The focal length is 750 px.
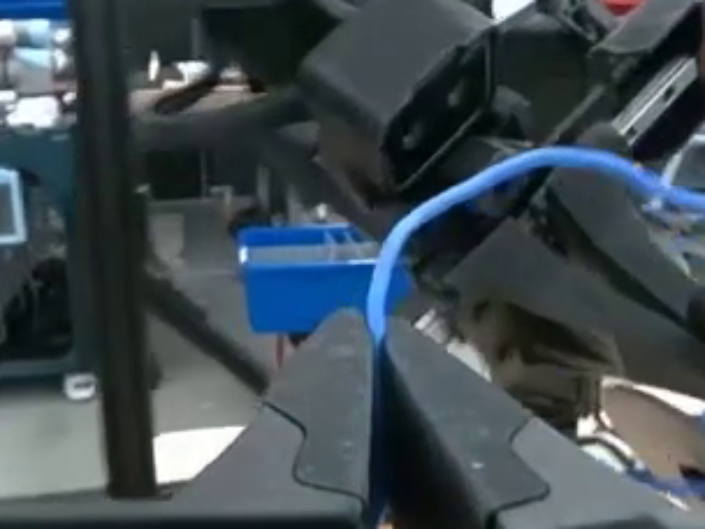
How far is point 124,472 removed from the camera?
1.873ft

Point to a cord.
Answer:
[374,298]

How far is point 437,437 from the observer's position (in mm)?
74

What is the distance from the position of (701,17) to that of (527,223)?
0.10m

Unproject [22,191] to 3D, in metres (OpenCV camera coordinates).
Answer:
(-0.957, -0.211, 2.094)

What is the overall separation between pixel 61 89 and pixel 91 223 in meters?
1.90

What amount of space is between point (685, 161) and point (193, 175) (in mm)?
2263

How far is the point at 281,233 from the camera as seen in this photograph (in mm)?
2281

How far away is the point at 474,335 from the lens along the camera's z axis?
22.6 cm

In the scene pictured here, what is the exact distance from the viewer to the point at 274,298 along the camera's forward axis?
2.02 meters

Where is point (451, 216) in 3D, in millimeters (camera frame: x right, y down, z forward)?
(29, -14, 225)

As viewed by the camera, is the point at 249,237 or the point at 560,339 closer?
the point at 560,339

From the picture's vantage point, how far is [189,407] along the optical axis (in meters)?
2.32

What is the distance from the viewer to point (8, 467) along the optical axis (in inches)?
79.04

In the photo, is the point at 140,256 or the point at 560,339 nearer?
the point at 560,339

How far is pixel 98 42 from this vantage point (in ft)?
1.58

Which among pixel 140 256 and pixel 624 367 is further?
pixel 140 256

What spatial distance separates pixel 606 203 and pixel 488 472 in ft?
0.53
